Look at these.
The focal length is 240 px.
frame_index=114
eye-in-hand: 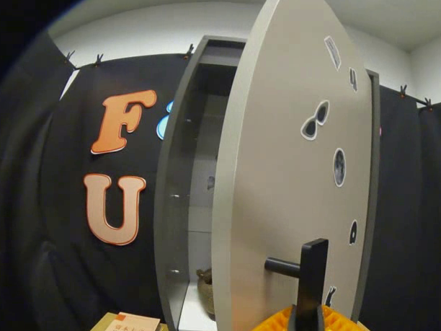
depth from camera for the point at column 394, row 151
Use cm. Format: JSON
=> {"value_cm": 86.7}
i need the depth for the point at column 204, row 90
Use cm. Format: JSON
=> {"value_cm": 58.4}
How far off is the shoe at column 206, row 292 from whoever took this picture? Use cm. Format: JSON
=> {"value_cm": 38.3}
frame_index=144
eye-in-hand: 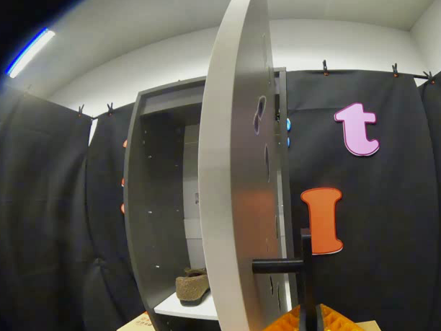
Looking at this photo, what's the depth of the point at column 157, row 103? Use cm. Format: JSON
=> {"value_cm": 59.4}
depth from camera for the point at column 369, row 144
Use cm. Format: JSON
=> {"value_cm": 81.1}
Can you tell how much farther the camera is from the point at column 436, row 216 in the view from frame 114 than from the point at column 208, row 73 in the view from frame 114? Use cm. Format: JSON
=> {"value_cm": 24.8}
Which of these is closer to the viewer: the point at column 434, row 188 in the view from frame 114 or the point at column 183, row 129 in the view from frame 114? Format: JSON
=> {"value": "point at column 183, row 129 in the view from frame 114"}
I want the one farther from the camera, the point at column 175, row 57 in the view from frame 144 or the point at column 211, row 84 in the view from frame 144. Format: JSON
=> {"value": "point at column 175, row 57 in the view from frame 144"}
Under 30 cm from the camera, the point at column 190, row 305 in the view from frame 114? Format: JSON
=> {"value": false}
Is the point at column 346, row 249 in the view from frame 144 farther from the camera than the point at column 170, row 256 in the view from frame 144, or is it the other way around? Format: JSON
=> {"value": "point at column 346, row 249 in the view from frame 144"}
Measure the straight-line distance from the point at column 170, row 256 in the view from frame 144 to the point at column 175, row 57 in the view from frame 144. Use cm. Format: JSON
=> {"value_cm": 165.7}
